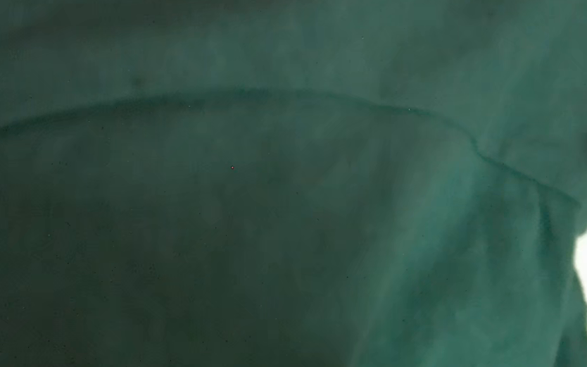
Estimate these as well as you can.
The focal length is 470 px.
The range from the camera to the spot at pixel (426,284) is 123 mm.
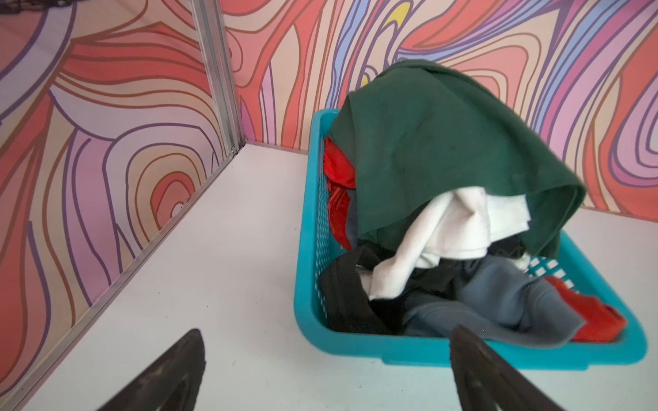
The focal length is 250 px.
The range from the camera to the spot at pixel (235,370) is 239 mm.
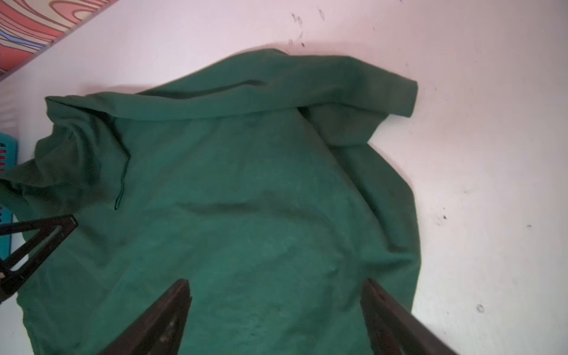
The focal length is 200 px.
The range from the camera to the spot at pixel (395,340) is 70 mm.
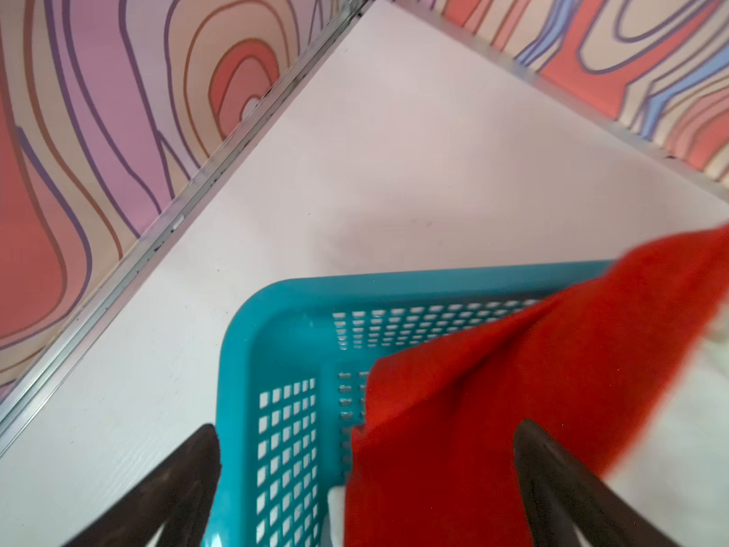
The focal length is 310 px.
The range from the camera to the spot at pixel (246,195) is 270 mm.
